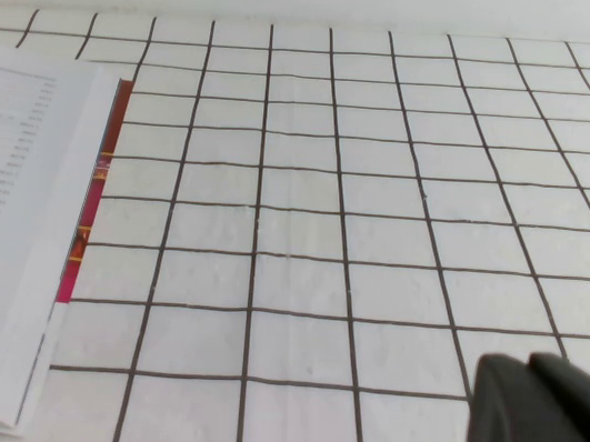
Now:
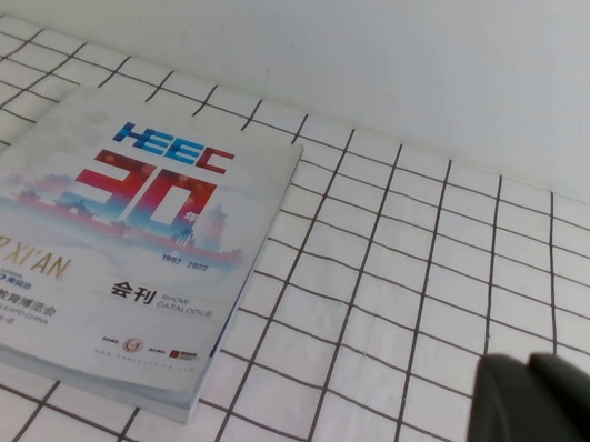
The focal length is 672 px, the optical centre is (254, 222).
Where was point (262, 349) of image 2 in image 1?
[160, 285]
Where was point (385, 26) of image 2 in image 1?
out of view
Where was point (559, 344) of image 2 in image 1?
[505, 185]
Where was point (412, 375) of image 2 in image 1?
[351, 263]
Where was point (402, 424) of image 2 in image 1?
[354, 321]
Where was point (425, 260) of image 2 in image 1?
[331, 136]
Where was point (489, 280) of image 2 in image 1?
[408, 138]
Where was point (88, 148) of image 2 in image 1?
out of view
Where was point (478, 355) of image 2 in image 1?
[420, 219]
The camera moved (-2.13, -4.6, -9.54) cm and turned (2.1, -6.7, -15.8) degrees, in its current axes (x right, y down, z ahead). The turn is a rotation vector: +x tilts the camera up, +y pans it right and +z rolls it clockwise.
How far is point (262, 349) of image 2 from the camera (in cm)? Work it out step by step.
Same point in image 1: (160, 285)
Lens distortion: small
With the camera's turn undone = (160, 285) rotated by (-2.1, 6.7, 15.8) degrees = (221, 292)
Shift in y = 292 - 349 = -57 px
Pixels from centre = 292 - 222 = 70 px
Depth = (focal length * move down - pixels from centre * move ahead) / shift = (672 * (-4.6) - 70 * (-9.54)) / (-57) = (-3091.2 - (-667.8)) / (-57) = -2423.4 / (-57) = 42.5 cm
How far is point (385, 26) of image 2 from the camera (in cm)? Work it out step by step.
Same point in image 1: out of view, so can't triangulate
Depth by eye ≈ 56.5 cm
